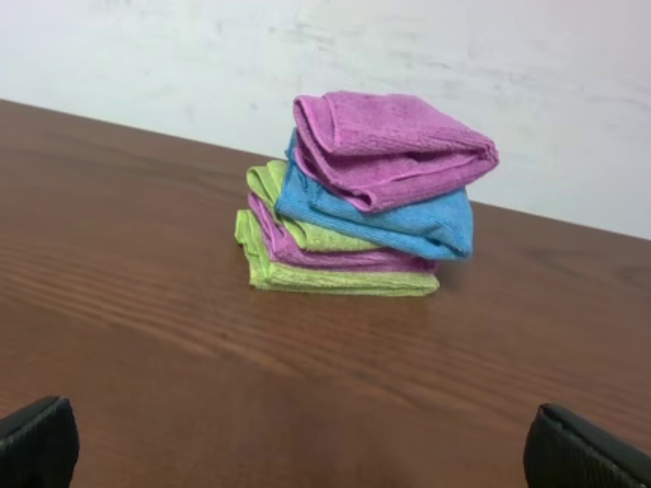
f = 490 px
(1) Say the depth of the surface at <24, 201>. Roughly is fine.
Solution: 447mm
(2) So how far away from us is the white wall at <416, 55> in this picture? Roughly is fine.
Solution: 586mm
(3) Please report the distance between the lens and the surface at <228, 203>. Roughly is fine.
Solution: 510mm
(4) In this image, which is closer: the surface at <157, 401> or the surface at <606, 172>?
Solution: The surface at <157, 401>
(5) So how far away from us is the surface at <610, 24> in this picture? Roughly is fine.
Solution: 542mm
(6) Report the point-to-point distance between the surface at <228, 203> and the white wall at <416, 55>. Roughly is fine.
Solution: 284mm
(7) The surface at <213, 166> is how far from the camera? Roughly is fine.
Solution: 579mm
(8) What's the camera depth reading for the surface at <447, 209>? Roughly is fine.
Solution: 385mm
